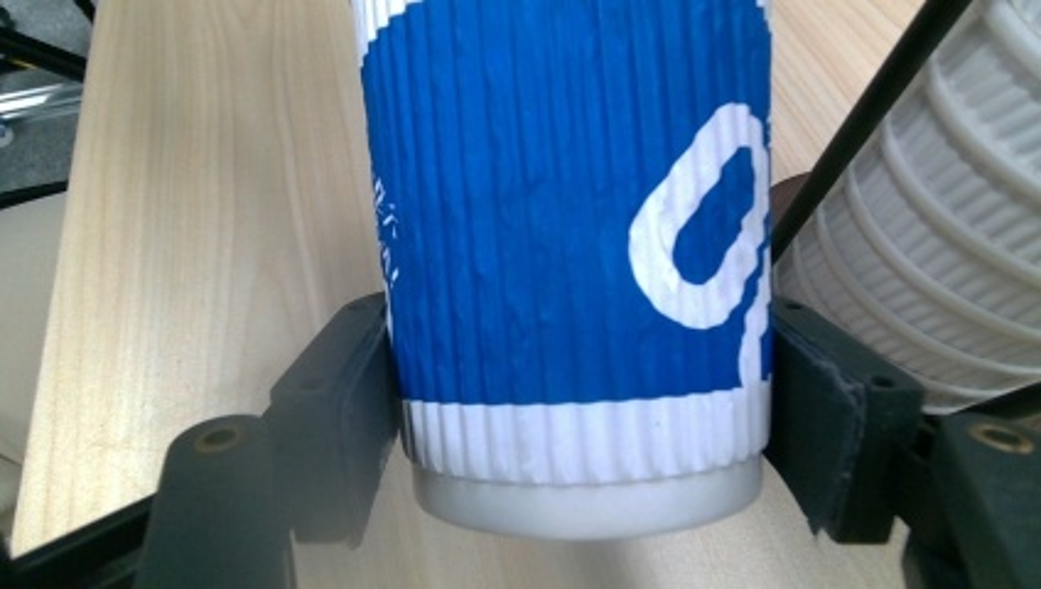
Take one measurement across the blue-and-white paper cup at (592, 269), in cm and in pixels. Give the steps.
Physical size ≈ 4.8 cm
Endpoints: (384, 269), (769, 269)
Size in pixels = 769 - 384 = 385 px
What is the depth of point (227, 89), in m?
0.23
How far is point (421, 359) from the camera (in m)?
0.06
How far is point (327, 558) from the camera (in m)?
0.14
